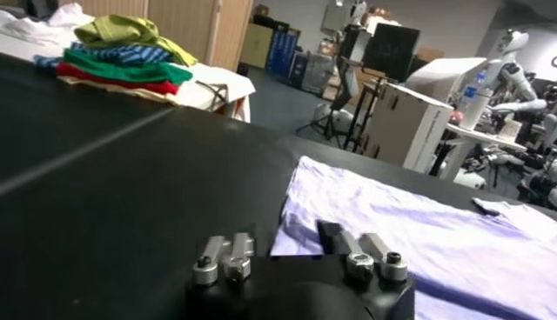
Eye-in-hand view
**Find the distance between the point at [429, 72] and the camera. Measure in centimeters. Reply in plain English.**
The z-distance from the camera to the point at [429, 72] is 260.1 centimeters.

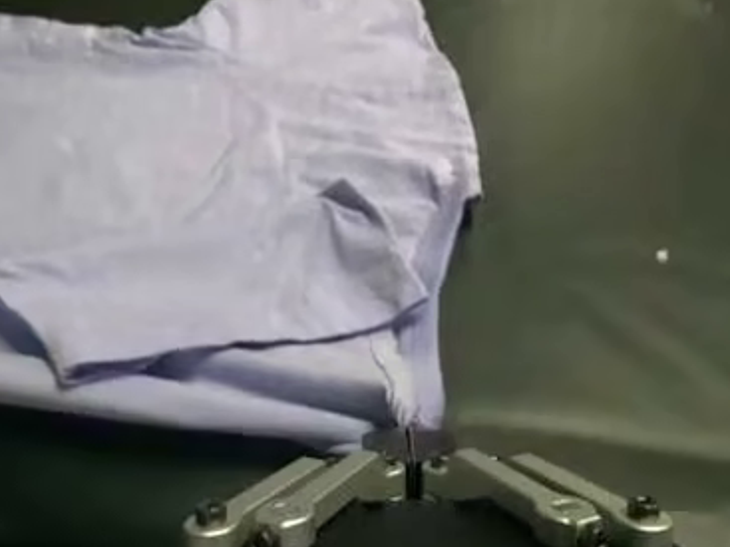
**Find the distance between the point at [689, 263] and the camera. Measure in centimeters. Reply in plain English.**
The z-distance from the camera to the point at [689, 263] is 31.4 centimeters.

